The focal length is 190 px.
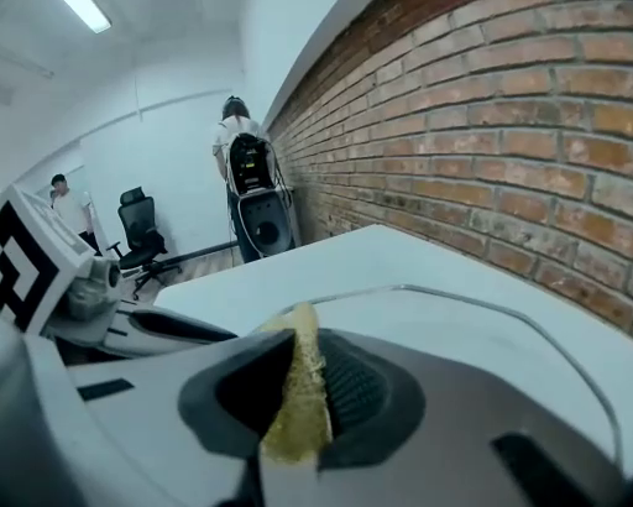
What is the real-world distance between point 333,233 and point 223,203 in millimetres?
1717

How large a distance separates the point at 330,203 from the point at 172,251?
229.2cm

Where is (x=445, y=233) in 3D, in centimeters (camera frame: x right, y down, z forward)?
(34.6, -4.9, 44.6)

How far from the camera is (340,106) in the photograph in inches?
25.74

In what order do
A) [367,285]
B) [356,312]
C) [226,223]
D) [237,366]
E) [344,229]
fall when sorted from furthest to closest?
[226,223] > [344,229] > [367,285] > [356,312] > [237,366]

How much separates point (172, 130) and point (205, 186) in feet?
2.73

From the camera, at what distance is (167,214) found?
6.354ft

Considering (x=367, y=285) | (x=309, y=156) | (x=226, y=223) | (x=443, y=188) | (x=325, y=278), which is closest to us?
(x=367, y=285)

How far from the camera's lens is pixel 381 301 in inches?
10.26

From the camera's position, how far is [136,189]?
1.54 metres

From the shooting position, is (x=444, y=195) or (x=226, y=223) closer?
(x=444, y=195)

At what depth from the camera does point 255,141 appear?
42.10 inches

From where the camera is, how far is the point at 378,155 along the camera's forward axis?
1.892 feet

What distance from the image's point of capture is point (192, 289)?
34.2 cm

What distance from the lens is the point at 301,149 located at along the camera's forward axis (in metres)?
1.19

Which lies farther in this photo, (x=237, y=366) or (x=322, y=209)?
(x=322, y=209)

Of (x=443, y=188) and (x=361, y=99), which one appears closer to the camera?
(x=443, y=188)

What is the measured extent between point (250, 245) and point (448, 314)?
126.8 centimetres

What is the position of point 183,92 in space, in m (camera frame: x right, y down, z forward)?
(-1.603, -1.920, 1.472)

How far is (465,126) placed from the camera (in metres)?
0.29

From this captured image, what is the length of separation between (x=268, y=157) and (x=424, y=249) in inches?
46.09

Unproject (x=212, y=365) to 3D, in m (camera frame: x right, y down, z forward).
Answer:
(-0.041, 0.046, 0.064)

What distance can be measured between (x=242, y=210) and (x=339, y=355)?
4.073 ft
